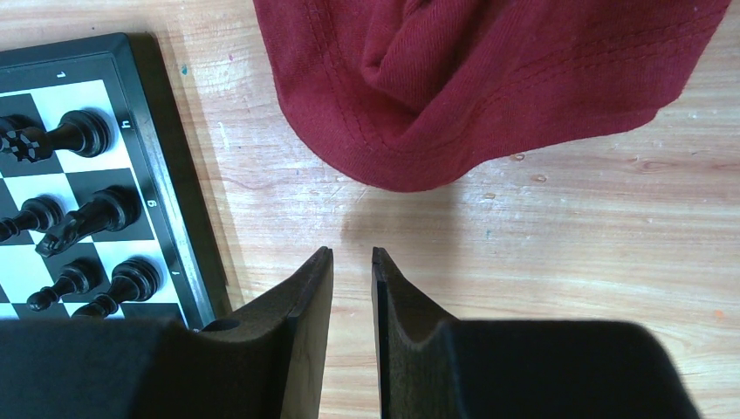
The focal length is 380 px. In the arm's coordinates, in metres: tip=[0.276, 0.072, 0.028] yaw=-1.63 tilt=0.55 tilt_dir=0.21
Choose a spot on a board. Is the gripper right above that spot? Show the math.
Board: pixel (99, 74)
Spot straight below the gripper: (357, 243)
Gap right in the picture ≈ -0.090 m
Gap up in the picture ≈ 0.069 m
Picture right, in the arm's axes = (cos(yaw), sin(yaw)) = (cos(-1.63), sin(-1.63)) = (-0.059, -0.998)
Picture up, in the arm's axes = (-sin(yaw), cos(yaw)) = (0.998, -0.059)
Move = gap right × picture right + gap up × picture up = -0.090 × (-0.059, -0.998) + 0.069 × (0.998, -0.059) = (0.074, 0.086) m
New position = tip + move = (0.276, 0.072) + (0.074, 0.086) = (0.350, 0.158) m
Length of the move = √(0.074² + 0.086²) = 0.113 m
Lined up (within 0.02 m)? 0.113 ≥ 0.02, so no
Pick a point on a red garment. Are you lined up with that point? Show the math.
Red garment: pixel (430, 86)
Spot straight below the gripper: (357, 243)
Gap right in the picture ≈ 0.027 m
Gap up in the picture ≈ 0.066 m
Picture right, in the arm's axes = (cos(yaw), sin(yaw)) = (cos(-1.63), sin(-1.63)) = (-0.059, -0.998)
Picture up, in the arm's axes = (-sin(yaw), cos(yaw)) = (0.998, -0.059)
Move = gap right × picture right + gap up × picture up = 0.027 × (-0.059, -0.998) + 0.066 × (0.998, -0.059) = (0.064, -0.031) m
New position = tip + move = (0.276, 0.072) + (0.064, -0.031) = (0.340, 0.041) m
Length of the move = √(0.064² + (-0.031)²) = 0.071 m
Lined up (within 0.02 m)? 0.071 ≥ 0.02, so no
